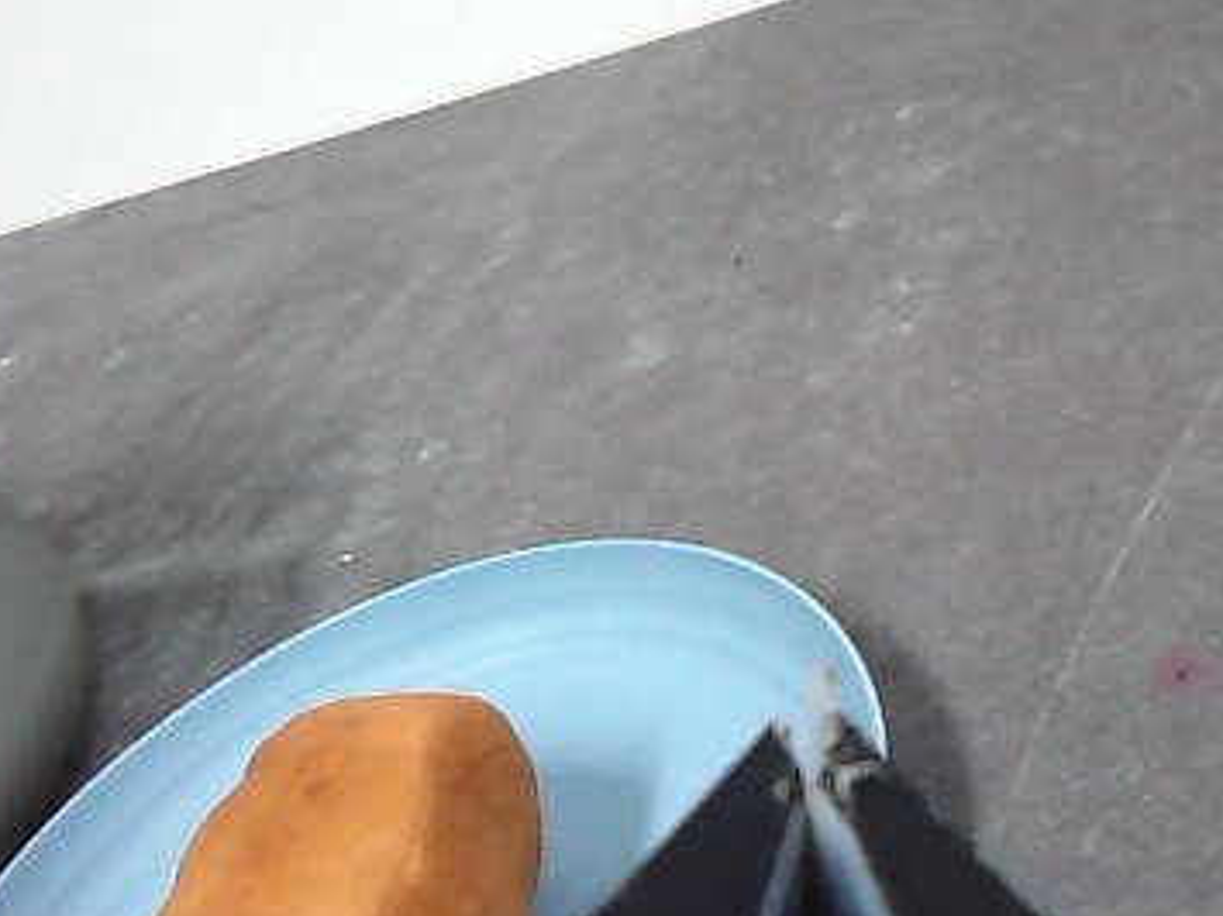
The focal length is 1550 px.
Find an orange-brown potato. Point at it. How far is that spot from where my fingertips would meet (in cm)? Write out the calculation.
Where the fingertips would meet: at (811, 759), depth ~ 13.4 cm
Orange-brown potato: at (346, 910), depth ~ 24.8 cm
Ahead = object depth - fingertip depth = 24.8 - 13.4 = 11.4 cm
Right of the fingertips ~ -7.4 cm
Down from the fingertips ~ 4.6 cm
Total distance = sqrt(ahead**2 + right**2 + down**2) = sqrt(11.4**2 + (-7.4)**2 + 4.6**2) = 14.3 cm
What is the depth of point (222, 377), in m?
0.596
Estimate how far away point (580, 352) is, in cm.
51.0
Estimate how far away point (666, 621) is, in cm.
35.2
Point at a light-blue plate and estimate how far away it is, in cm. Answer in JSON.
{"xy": [635, 656], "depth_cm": 35.2}
